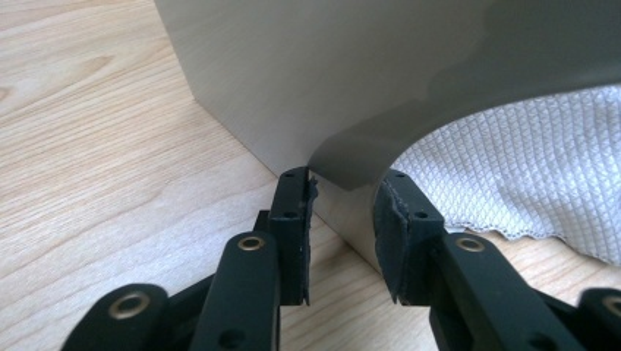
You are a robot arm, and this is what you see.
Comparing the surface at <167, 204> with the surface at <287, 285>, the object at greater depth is the surface at <167, 204>.
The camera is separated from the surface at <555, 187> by 5 inches.
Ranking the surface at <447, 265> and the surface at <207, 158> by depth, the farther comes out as the surface at <207, 158>.
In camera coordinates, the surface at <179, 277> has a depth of 5 inches.
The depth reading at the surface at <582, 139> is 5 inches.
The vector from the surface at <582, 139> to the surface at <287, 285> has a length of 6 inches.
